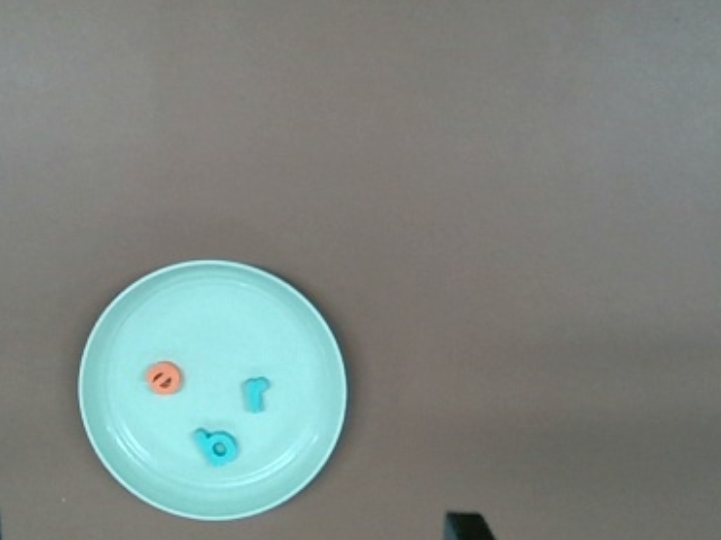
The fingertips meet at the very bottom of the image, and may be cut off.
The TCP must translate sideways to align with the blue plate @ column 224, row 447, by 27 mm left.
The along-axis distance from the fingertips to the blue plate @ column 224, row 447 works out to 398 mm.
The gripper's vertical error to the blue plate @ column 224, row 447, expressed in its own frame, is 134 mm down.
